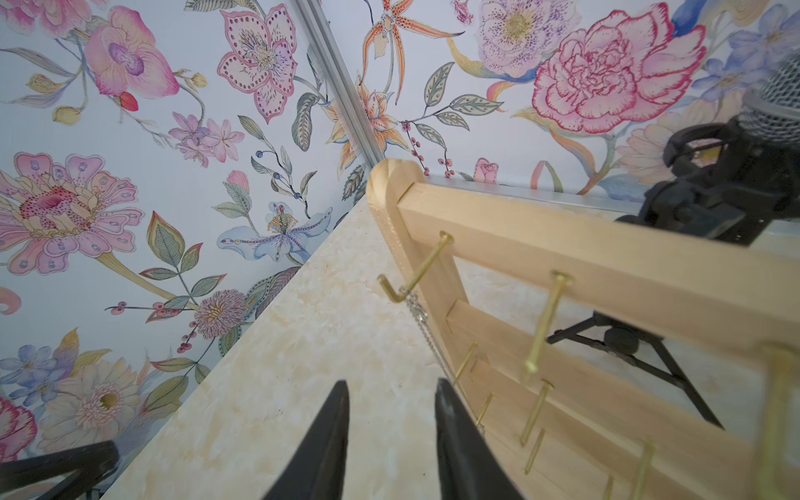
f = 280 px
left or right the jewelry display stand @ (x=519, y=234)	Right.
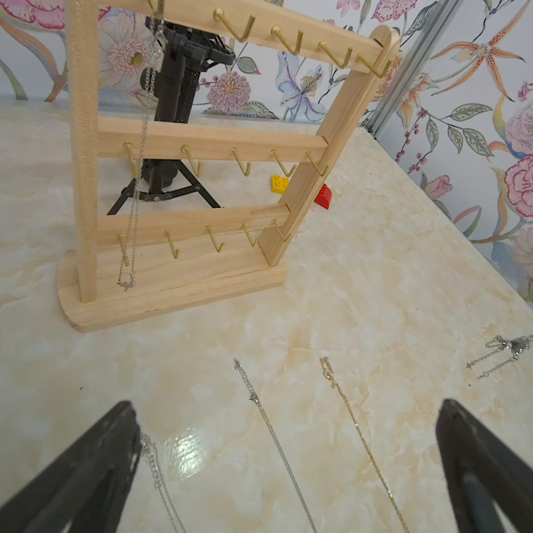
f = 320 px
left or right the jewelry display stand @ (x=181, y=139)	Left.
